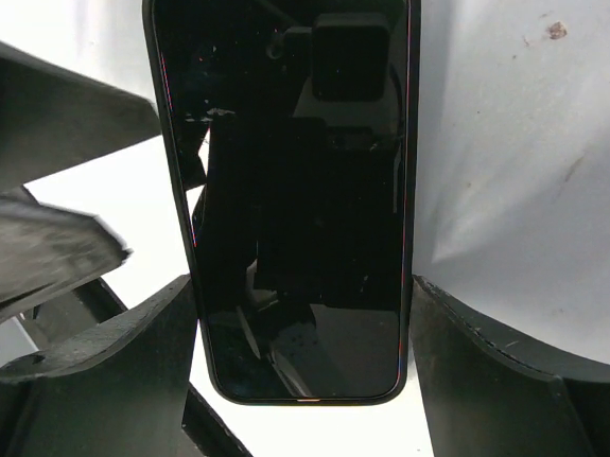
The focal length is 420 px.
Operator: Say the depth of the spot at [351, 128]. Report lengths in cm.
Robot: 12 cm
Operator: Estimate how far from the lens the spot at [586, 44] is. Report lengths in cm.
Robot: 11 cm
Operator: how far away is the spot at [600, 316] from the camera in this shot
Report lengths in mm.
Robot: 119 mm
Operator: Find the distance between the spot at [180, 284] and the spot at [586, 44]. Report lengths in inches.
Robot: 5 in
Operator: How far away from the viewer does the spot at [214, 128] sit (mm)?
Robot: 125 mm
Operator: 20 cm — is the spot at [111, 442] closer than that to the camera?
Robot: yes
